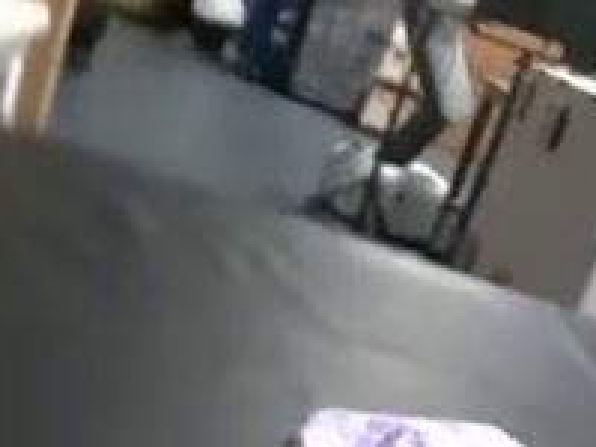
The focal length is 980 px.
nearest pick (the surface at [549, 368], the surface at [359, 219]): The surface at [549, 368].
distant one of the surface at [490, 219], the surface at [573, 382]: The surface at [490, 219].
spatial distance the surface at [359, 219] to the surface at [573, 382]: 312.8 cm.
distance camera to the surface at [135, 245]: 48.6 cm.
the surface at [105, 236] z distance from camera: 48.1 cm.
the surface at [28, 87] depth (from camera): 205.4 cm.
